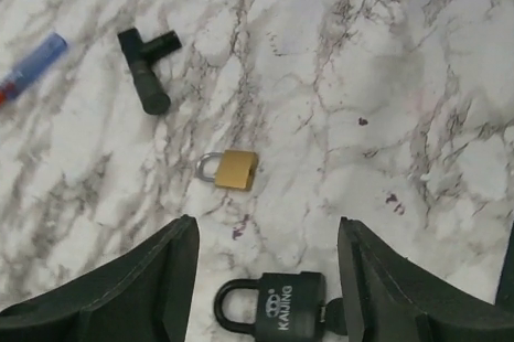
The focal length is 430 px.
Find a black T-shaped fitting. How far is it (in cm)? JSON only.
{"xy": [142, 54], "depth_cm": 46.4}
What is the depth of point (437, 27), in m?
0.42
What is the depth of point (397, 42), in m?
0.42
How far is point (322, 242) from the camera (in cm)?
35.7
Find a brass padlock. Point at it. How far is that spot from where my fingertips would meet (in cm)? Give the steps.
Where the fingertips would meet: at (267, 230), depth ≈ 14.9 cm
Brass padlock: at (237, 164), depth ≈ 39.2 cm
Forward = object depth − fingertip depth = 39.2 − 14.9 = 24.3 cm
Right of the fingertips ≈ -3.8 cm
Down from the fingertips ≈ -2.8 cm
Distance = √(forward² + right² + down²) = √(24.3² + (-3.8)² + (-2.8)²) = 24.8 cm
